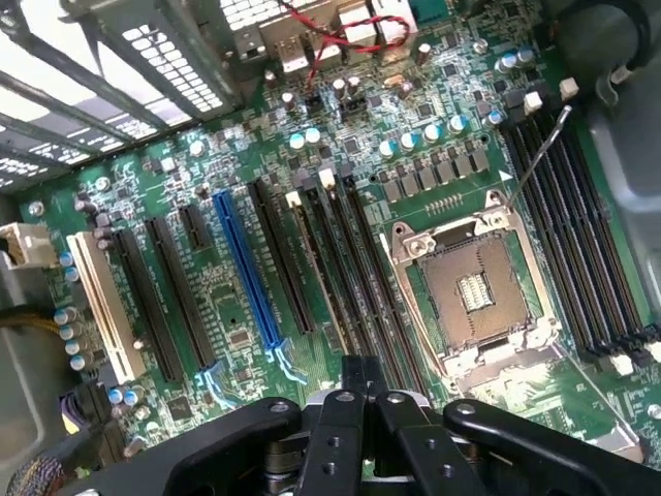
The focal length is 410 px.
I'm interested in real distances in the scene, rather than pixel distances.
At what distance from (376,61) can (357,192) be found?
7.6cm

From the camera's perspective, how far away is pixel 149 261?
0.766 feet

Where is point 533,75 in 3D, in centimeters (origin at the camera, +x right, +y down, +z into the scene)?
(11.4, -9.9, 22.6)

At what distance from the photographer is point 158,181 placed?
0.233 meters

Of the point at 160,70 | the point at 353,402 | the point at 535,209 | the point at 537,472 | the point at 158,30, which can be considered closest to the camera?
the point at 537,472

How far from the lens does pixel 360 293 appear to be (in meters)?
0.229

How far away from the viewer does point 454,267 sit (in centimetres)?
22.8

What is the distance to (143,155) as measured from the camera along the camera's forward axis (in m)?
0.233

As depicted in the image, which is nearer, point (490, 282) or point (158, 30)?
point (158, 30)

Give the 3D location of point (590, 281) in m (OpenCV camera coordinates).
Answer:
(0.147, 0.016, 0.227)

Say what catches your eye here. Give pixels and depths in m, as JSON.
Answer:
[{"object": "bare processor socket", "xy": [475, 295], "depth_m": 0.229}]

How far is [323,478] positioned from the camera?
0.072m

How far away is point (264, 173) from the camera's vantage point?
0.232 metres

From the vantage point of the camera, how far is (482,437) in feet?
0.317

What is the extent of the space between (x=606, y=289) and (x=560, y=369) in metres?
0.051

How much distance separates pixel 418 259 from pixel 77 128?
184 millimetres

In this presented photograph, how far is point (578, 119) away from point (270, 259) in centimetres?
19.1

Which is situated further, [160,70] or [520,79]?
[520,79]
